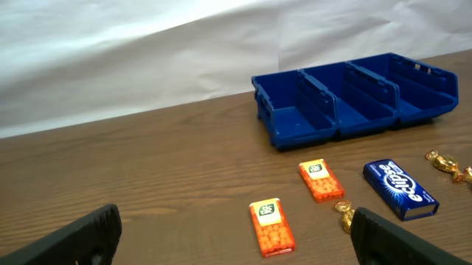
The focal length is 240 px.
Q1. Estimate the gum pack's real width, not how big it looks in the image. [inches] Reply in plain English.
A1. About 1.7in across.

Q2. What's the z-distance of the tray from the camera? [inches] Reply in plain English.
A2. Depth: 19.0in.

Q3. Please tell me the depth of the gum pack as seen from the camera. [inches] Reply in plain English.
A3. It's 10.4in away.

